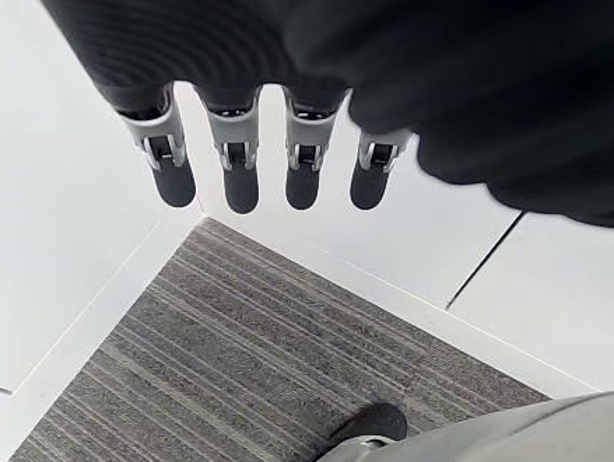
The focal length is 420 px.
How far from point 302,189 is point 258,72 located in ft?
0.279

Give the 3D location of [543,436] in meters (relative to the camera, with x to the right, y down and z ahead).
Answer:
(0.057, 0.050, 0.100)

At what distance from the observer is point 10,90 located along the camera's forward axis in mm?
336

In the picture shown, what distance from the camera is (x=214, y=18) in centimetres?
7.4

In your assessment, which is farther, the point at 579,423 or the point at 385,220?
the point at 385,220

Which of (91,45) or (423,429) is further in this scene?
(423,429)

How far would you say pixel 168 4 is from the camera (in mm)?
72

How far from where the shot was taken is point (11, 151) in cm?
36.1

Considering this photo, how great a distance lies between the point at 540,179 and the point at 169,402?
613 millimetres

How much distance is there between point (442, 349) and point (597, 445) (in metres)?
0.550

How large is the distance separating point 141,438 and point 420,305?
0.417m

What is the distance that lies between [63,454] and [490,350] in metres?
0.585

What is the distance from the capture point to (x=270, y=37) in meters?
0.077

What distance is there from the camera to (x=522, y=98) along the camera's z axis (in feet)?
0.234

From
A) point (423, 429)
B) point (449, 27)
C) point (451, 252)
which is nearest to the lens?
point (449, 27)

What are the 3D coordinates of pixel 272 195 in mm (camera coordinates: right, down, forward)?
(-42, -44, 521)

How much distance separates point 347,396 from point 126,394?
313mm

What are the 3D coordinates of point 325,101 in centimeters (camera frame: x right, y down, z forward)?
(0.5, -3.4, 11.4)

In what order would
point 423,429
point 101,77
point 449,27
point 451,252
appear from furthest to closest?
point 423,429
point 451,252
point 101,77
point 449,27

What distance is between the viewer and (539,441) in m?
0.099

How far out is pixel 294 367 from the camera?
0.605 m

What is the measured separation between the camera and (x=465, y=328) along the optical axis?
533 millimetres

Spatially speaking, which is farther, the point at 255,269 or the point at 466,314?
the point at 255,269
